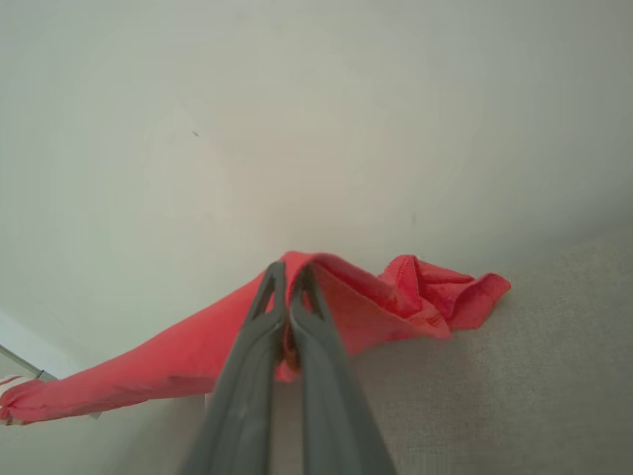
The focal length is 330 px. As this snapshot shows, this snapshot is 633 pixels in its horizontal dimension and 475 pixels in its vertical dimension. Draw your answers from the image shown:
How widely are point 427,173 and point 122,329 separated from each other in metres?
0.714

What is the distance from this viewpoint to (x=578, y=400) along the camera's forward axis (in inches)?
6.02

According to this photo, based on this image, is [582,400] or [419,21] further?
[419,21]

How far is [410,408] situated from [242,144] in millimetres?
336

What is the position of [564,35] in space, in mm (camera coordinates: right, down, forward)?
(212, -173, 290)

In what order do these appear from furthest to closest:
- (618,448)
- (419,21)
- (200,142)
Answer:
(200,142), (419,21), (618,448)

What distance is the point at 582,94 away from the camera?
0.311 meters

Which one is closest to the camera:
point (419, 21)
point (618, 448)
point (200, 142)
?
point (618, 448)

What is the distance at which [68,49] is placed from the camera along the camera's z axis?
0.373m

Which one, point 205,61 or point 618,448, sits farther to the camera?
point 205,61

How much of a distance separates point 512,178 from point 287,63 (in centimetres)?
26.9

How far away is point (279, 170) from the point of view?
0.413 meters

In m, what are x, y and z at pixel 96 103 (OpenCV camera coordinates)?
(-0.281, -0.172, 0.406)

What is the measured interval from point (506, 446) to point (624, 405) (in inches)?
2.15

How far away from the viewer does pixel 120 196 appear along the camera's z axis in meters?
0.486

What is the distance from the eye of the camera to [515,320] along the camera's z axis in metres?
0.207

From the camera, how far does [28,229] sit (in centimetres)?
57.0

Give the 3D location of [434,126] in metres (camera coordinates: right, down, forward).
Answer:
(0.122, -0.115, 0.352)

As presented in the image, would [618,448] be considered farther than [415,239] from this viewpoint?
No

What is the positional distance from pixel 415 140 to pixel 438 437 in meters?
0.289

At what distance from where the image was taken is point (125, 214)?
502 millimetres

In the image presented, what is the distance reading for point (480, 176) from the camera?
0.372m

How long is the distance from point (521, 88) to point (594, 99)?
6.7 centimetres
